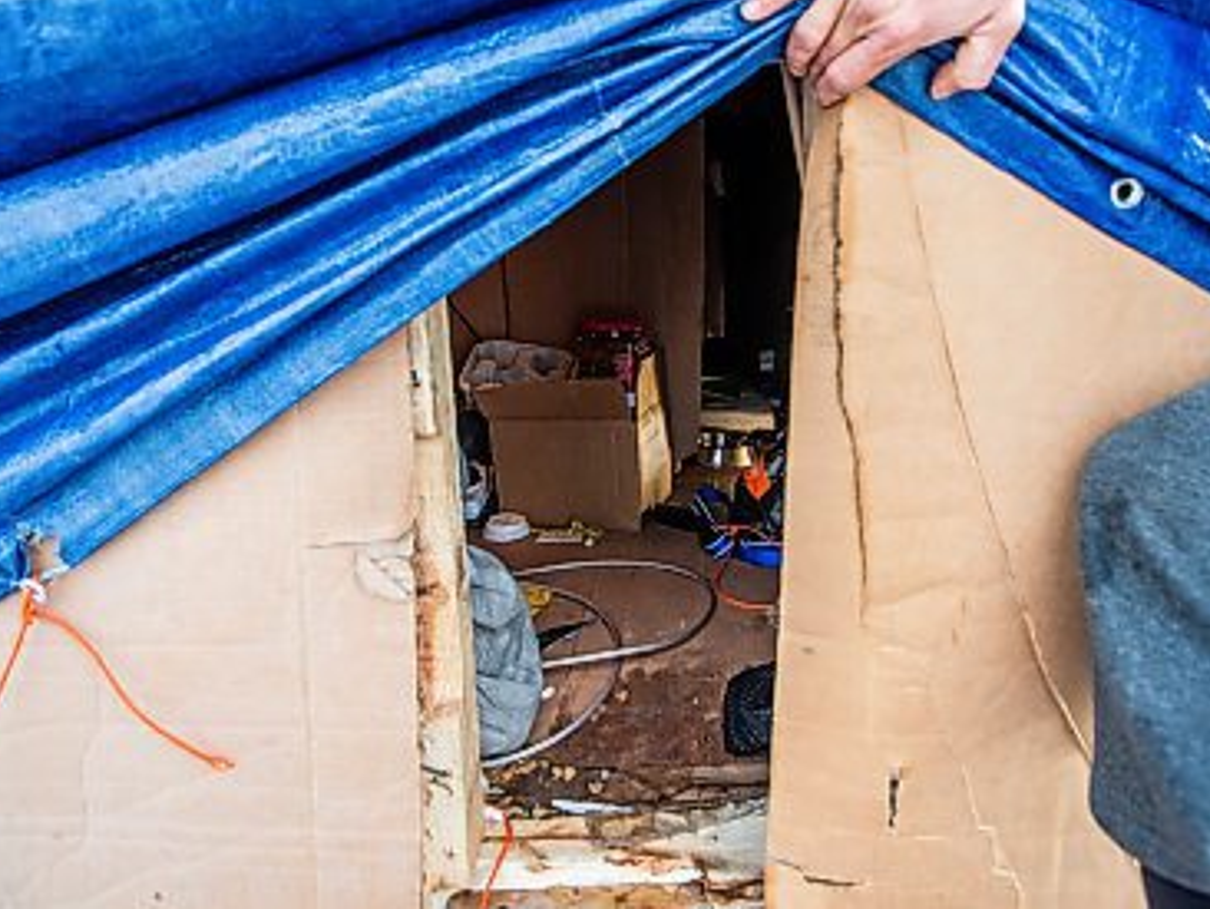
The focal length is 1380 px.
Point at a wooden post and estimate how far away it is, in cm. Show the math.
Location: (444, 619)
Opposite edges: (431, 309), (451, 890)
Span in the image = sqrt((451 - 431)**2 + (890 - 309)**2) = 581 px
Actual span ~ 45.0 cm
Depth = focal length * actual span / span in the image = 1380 * 45.0 / 581 = 106.9 cm
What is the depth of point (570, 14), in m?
0.905
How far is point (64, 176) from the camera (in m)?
0.888
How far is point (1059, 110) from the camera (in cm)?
92.9
